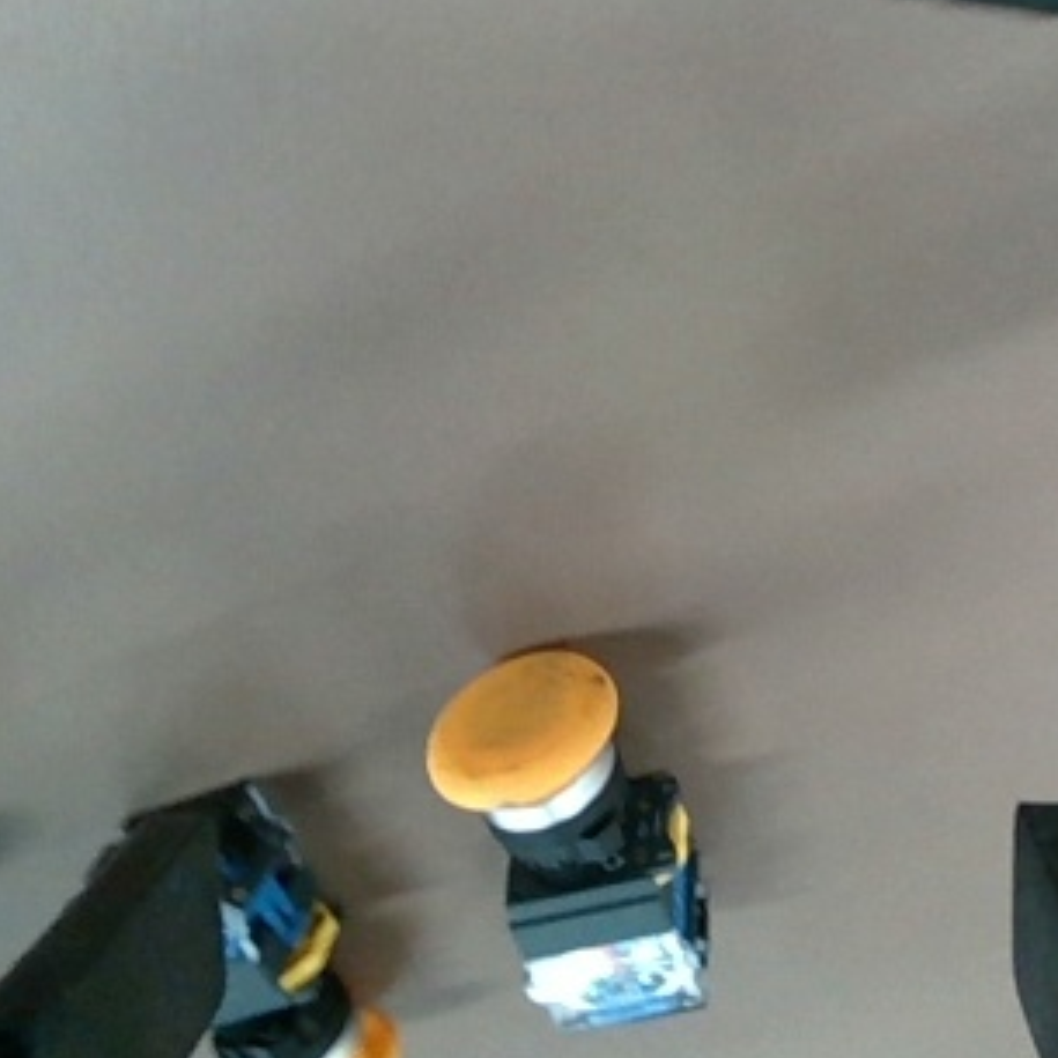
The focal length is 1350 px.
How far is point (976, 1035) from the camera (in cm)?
32.5
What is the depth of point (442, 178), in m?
0.237
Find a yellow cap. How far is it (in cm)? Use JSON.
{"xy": [518, 733], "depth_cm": 25.7}
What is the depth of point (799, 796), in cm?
29.5
